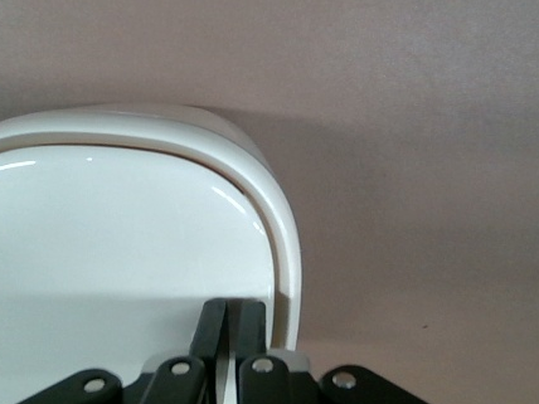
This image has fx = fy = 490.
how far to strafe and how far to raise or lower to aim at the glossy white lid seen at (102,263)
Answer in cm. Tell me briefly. Just 4.2 cm to the left and 1.8 cm up.
